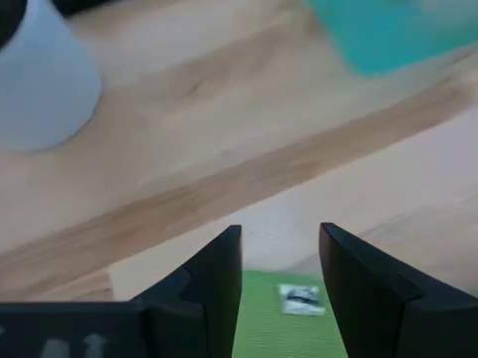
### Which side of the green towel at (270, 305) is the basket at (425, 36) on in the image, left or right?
Right

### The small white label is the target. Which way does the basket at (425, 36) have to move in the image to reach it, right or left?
Left

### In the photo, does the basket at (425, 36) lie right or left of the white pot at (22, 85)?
Right

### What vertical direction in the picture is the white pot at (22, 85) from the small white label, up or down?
Up

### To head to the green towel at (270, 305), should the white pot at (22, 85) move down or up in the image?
Down

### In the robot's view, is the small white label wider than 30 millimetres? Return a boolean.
False

